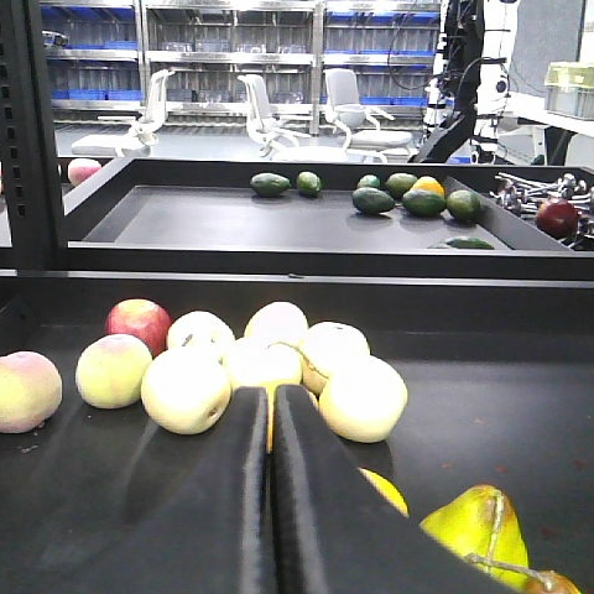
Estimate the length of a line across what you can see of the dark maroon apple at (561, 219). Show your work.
Real size ≈ 7.7 cm
Opposite edges: (541, 207), (577, 228)
Size in the image = √((577 - 541)² + (228 - 207)²) = 42 px
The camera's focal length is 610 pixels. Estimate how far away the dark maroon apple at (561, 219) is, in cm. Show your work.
Distance = focal length · real size / size in the image = 610 · 7.7 / 42 = 111.8 cm
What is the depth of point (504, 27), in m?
2.15
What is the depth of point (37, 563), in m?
0.46
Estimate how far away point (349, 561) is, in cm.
6.4
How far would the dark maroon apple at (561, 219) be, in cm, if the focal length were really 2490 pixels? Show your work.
Distance = focal length · real size / size in the image = 2490 · 7.7 / 42 = 456.5 cm
